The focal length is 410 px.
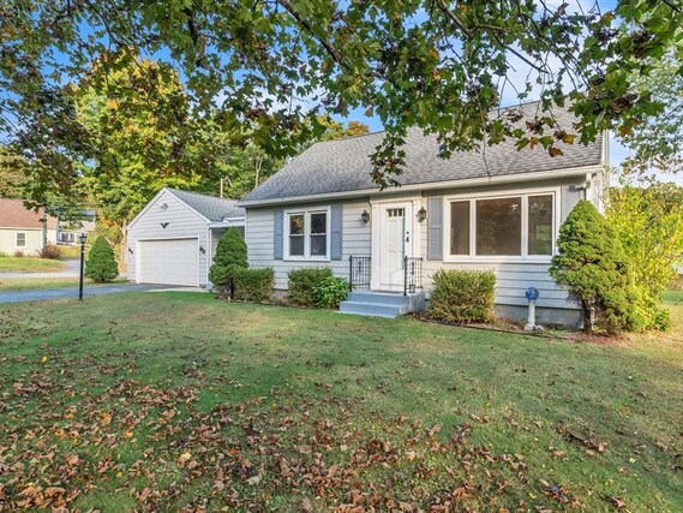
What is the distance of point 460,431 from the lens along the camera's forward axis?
128 inches

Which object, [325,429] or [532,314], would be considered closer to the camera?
[325,429]

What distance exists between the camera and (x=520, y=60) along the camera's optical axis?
10.4 ft

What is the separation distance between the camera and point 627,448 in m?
3.00

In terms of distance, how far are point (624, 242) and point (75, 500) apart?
8795mm

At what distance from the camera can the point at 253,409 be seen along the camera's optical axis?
3.68 m

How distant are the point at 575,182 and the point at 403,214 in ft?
11.8

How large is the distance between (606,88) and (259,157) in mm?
30128

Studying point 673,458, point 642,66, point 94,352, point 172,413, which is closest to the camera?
point 642,66

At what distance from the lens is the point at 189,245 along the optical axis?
668 inches

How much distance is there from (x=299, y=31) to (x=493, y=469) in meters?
3.43

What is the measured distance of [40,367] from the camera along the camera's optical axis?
16.1 ft

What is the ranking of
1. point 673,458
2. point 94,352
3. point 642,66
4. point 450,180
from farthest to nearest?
1. point 450,180
2. point 94,352
3. point 673,458
4. point 642,66

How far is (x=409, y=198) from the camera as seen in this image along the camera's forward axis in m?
9.55

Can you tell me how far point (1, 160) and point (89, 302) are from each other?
23.5ft

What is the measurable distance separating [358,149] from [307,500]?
11.3 metres

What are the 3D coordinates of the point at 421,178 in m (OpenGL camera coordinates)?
(1.86, 1.80, -9.40)

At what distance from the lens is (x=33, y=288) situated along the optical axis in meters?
14.6

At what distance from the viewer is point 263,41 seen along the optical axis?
133 inches

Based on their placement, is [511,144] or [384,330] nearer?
[384,330]

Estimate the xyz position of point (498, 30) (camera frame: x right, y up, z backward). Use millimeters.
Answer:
(1119, 1604, -2892)

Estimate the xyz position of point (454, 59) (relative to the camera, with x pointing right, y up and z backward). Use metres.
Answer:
(0.91, 1.59, -3.29)

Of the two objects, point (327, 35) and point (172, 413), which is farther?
point (172, 413)
